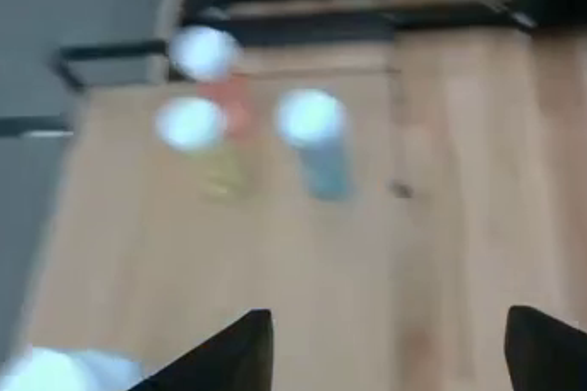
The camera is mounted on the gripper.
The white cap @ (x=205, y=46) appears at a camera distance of 272 mm.
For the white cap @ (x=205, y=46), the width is 32 mm.
